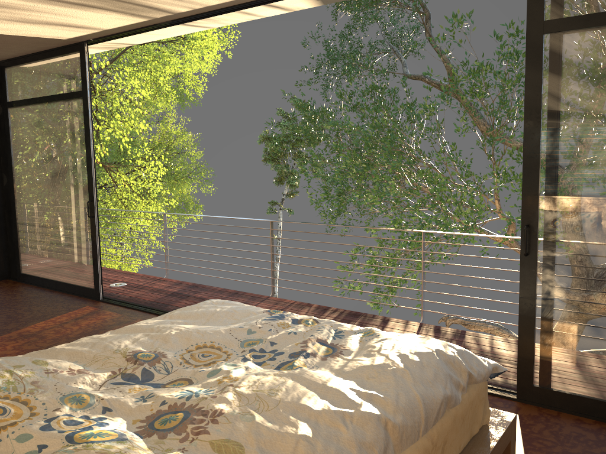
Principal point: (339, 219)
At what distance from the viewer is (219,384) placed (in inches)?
68.2

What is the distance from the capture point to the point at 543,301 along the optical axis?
110 inches

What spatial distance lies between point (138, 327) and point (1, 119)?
4934 millimetres

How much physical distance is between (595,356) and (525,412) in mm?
471

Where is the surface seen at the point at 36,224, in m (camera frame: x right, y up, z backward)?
(-3.31, -0.06, -5.71)

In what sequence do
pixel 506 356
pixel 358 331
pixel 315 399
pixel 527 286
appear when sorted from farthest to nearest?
pixel 506 356 → pixel 527 286 → pixel 358 331 → pixel 315 399

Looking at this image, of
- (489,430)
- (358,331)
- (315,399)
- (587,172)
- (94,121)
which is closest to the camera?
(315,399)

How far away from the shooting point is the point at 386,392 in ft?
5.64

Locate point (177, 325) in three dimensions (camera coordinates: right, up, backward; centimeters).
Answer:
(-74, -49, -239)

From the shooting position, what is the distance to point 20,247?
19.6 ft

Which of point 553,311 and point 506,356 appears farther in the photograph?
point 506,356

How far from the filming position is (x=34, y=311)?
4831mm

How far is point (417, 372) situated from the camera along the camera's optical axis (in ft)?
6.10

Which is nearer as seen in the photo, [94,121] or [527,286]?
[527,286]

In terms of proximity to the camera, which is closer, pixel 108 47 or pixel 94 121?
pixel 108 47

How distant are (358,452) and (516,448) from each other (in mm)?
1343

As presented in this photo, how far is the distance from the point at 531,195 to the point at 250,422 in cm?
196

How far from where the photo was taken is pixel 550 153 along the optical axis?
2712 millimetres

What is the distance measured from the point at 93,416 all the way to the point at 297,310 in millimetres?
3260

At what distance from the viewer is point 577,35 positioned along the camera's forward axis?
8.49 feet

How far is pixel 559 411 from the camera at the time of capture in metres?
2.80

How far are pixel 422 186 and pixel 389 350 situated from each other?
9352 mm

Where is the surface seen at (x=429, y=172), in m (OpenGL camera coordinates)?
(1.21, 0.63, -7.06)
